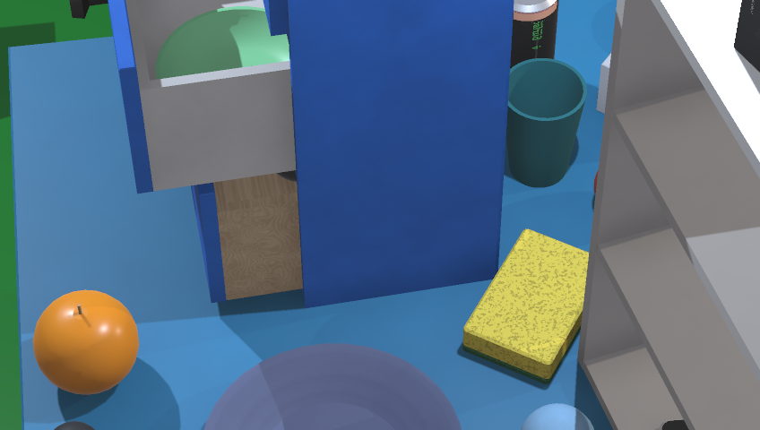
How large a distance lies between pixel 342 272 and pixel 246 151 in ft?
0.512

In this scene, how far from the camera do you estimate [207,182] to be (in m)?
1.545

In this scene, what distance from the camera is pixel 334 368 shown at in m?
1.605

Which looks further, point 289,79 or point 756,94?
point 289,79

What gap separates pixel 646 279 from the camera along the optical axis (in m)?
1.483

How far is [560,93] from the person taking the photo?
67.68 inches

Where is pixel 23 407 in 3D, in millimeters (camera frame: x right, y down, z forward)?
(-271, 146, 1602)

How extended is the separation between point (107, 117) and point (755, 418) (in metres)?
0.654

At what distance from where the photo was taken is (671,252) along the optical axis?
149.9cm

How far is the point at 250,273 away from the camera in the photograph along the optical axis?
1.636m

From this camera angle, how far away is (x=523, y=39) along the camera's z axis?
5.608ft

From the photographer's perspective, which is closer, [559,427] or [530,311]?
[559,427]

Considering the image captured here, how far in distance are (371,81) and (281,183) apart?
27.3 centimetres

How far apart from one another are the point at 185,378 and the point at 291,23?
13.23 inches

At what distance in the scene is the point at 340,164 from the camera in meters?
1.536

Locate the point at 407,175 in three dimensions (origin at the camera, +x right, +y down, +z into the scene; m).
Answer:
(0.020, -0.030, 1.560)

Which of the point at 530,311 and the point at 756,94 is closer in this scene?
the point at 756,94
